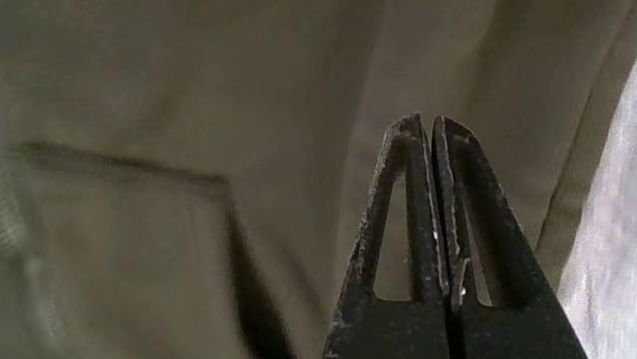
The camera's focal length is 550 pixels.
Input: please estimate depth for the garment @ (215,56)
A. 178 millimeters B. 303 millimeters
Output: A. 178 millimeters
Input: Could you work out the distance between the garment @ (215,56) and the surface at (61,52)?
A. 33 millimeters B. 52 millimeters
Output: B. 52 millimeters
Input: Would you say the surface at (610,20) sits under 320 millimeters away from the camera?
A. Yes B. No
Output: A. Yes
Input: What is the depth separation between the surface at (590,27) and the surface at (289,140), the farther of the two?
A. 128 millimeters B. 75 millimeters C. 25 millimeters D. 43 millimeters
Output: D. 43 millimeters
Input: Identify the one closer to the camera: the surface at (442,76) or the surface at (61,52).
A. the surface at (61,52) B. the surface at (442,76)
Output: B. the surface at (442,76)
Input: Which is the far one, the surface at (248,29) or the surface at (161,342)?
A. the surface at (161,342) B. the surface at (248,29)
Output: A. the surface at (161,342)
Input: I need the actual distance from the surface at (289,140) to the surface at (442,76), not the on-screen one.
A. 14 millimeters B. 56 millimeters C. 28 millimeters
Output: B. 56 millimeters
